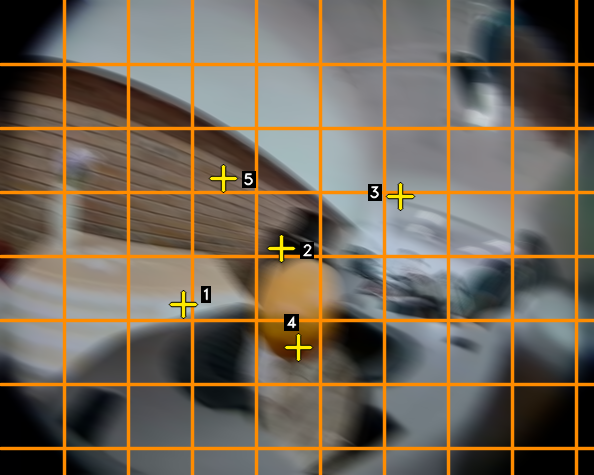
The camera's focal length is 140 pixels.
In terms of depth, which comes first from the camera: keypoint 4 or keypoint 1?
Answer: Keypoint 4.
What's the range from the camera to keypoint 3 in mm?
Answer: Approx. 2103 millimeters.
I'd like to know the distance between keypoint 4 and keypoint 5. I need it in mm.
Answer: Approx. 961 millimeters.
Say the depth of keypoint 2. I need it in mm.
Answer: Approx. 969 millimeters.
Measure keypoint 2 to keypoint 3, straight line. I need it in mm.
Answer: Approx. 2385 millimeters.
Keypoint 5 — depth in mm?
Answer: Approx. 789 millimeters.
